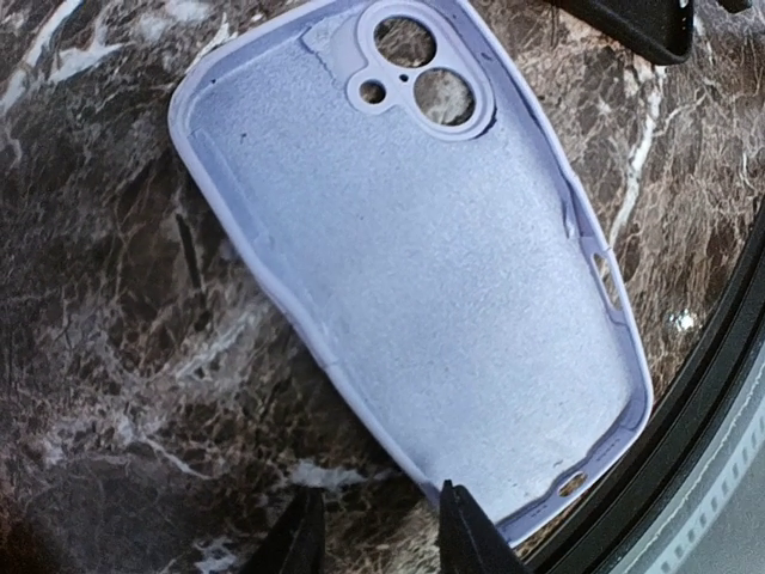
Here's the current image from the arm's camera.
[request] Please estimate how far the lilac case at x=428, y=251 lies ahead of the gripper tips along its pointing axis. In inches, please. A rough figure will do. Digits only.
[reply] 1
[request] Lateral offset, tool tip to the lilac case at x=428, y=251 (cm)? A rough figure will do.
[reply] right: 1
